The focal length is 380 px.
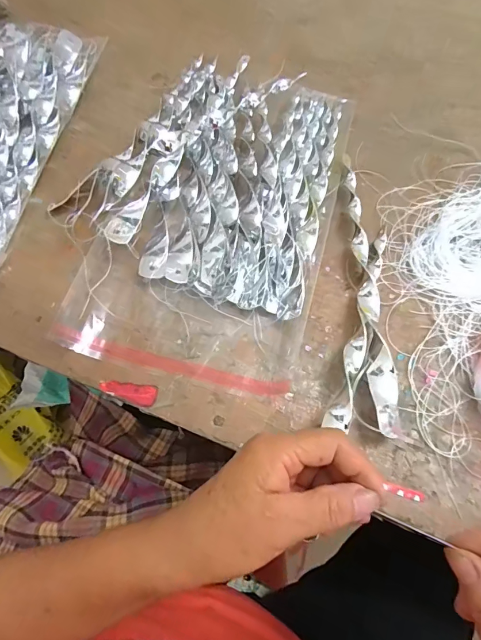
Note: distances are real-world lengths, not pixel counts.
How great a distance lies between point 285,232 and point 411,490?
0.799 ft

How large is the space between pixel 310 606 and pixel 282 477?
36.8cm

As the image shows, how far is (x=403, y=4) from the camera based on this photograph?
539 mm

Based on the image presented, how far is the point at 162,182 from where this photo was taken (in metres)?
0.371

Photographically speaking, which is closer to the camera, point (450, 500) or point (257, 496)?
point (257, 496)

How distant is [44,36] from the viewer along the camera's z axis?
0.431 meters

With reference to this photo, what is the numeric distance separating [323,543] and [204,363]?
32.0 centimetres

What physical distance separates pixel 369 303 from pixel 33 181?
14.05 inches

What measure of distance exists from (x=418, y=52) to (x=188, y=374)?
1.727 feet

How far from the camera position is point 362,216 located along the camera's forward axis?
0.387 m

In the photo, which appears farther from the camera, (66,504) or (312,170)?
(312,170)

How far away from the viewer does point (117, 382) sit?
12.61 inches

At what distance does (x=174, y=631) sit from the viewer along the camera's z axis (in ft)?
0.917

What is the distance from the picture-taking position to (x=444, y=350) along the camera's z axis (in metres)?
0.336

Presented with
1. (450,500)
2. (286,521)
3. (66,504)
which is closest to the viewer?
(286,521)

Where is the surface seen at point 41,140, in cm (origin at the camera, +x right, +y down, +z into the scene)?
(-21.1, -19.1, 40.2)

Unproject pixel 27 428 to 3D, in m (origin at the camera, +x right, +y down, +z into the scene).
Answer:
(-0.500, 0.257, 0.891)

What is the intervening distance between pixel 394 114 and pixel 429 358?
307 millimetres

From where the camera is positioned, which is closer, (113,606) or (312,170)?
(113,606)

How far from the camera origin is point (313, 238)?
36.5 cm

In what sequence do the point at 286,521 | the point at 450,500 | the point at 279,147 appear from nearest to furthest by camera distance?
1. the point at 286,521
2. the point at 450,500
3. the point at 279,147

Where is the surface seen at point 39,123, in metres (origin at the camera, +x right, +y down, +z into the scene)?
(-0.214, -0.210, 0.403)

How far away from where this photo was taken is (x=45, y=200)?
0.386 meters
